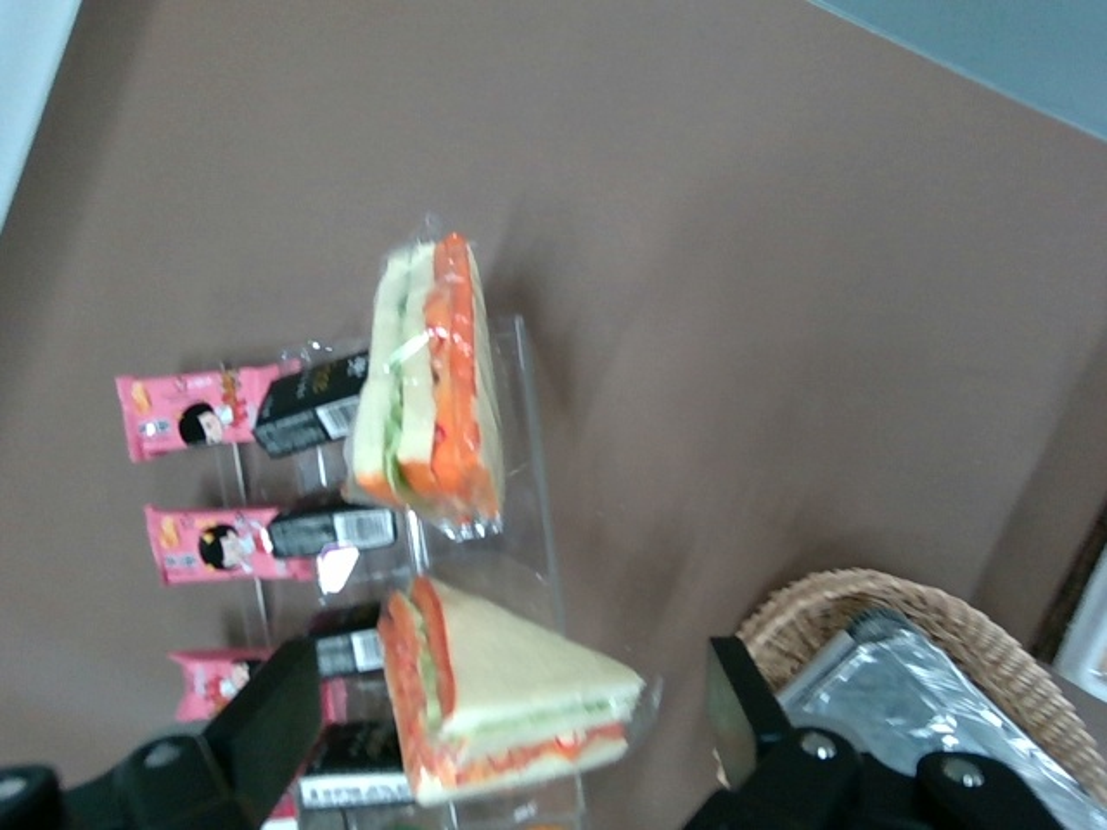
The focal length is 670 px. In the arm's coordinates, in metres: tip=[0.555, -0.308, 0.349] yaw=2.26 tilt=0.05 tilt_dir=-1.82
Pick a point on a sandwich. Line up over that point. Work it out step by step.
Sandwich: pixel (502, 701)
Spot straight below the gripper: (566, 445)
Error right in the picture: about -0.022 m
Error up in the picture: about -0.077 m
Picture right, in the arm's axes = (cos(yaw), sin(yaw)) = (cos(2.26), sin(2.26)) = (-0.636, 0.772)
Picture up, in the arm's axes = (-sin(yaw), cos(yaw)) = (-0.772, -0.636)
Move = error right * picture right + error up * picture up = -0.022 * (-0.636, 0.772) + (-0.077) * (-0.772, -0.636) = (0.073, 0.032) m
Goal = tip + move = (0.555, -0.308) + (0.073, 0.032) = (0.628, -0.276) m
Distance to move = sqrt(0.073^2 + 0.032^2) = 0.080 m
Lined up before the move (within 0.02 m)? 0.080 >= 0.02, so no
